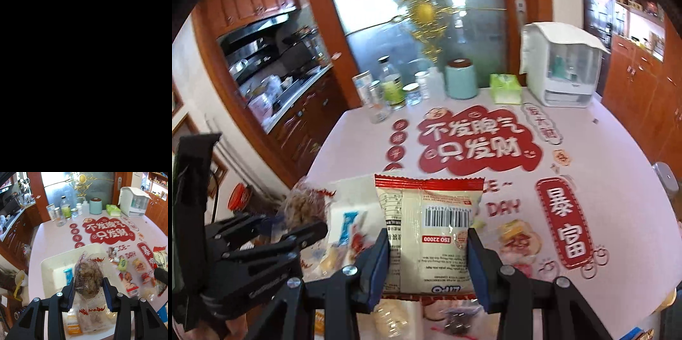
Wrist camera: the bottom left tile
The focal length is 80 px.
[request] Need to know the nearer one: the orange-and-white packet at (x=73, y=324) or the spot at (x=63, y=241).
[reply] The orange-and-white packet at (x=73, y=324)
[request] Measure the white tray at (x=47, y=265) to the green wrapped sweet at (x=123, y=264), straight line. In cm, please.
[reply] 31.7 cm
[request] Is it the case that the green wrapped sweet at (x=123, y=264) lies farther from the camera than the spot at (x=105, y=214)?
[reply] No
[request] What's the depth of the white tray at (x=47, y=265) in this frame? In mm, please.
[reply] 297 mm
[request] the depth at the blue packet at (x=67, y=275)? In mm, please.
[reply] 303 mm
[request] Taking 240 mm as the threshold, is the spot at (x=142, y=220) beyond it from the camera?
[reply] Yes
